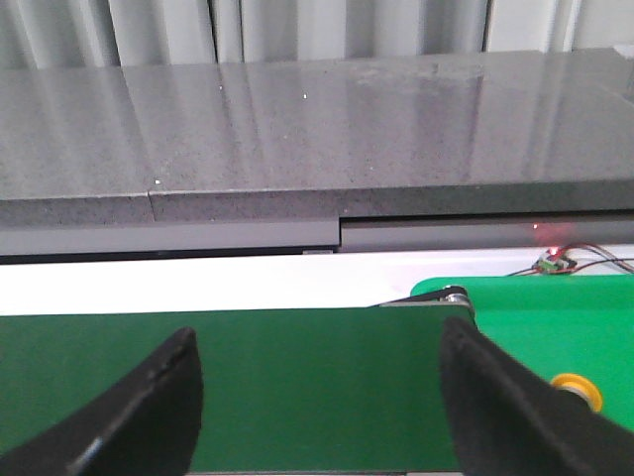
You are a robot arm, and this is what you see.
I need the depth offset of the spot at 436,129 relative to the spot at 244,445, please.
401 mm
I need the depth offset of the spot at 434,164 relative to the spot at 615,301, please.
107 mm
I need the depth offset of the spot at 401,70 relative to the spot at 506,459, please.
926 mm
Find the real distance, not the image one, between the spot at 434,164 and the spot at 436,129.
127 mm
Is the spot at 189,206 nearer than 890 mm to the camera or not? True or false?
true
